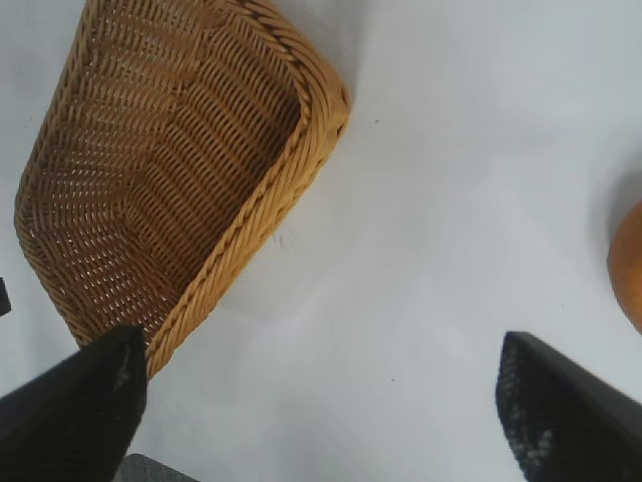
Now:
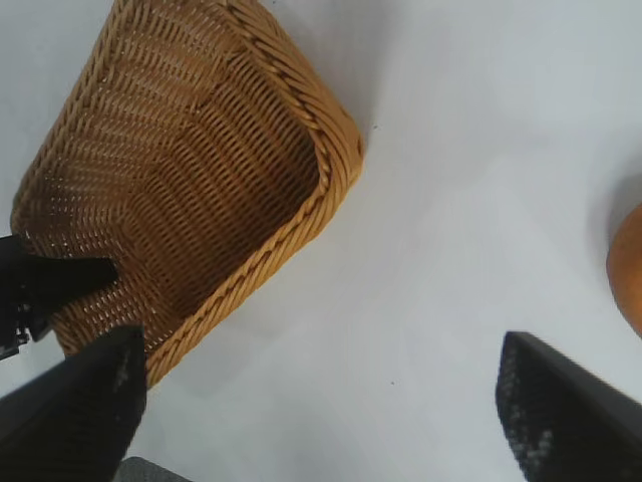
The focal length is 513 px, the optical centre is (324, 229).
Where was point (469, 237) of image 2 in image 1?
[471, 235]
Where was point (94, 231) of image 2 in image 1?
[97, 226]
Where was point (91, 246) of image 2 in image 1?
[96, 241]
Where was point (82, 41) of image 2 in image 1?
hidden
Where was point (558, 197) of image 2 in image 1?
[559, 196]
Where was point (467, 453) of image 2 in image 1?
[469, 449]
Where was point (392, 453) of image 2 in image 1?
[394, 449]
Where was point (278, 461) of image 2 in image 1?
[280, 457]
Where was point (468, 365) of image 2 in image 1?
[470, 362]
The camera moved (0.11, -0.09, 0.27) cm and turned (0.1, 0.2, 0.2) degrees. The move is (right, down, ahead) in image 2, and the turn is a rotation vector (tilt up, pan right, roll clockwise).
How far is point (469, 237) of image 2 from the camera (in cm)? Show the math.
Same point in image 1: (471, 235)
Lens distortion: small
Without the rotation = (471, 235) rotated by (-0.1, -0.2, -0.2) degrees = (469, 235)
Parallax in y = 235 − 237 = -2 px, too small to triangulate
Estimated depth ≈ 30.5 cm
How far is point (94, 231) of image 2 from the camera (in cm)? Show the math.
Same point in image 1: (97, 226)
Lens distortion: small
Without the rotation = (97, 226) rotated by (-0.1, -0.2, -0.2) degrees = (95, 228)
Parallax in y = 228 − 231 = -3 px, too small to triangulate
Estimated depth ≈ 41.3 cm
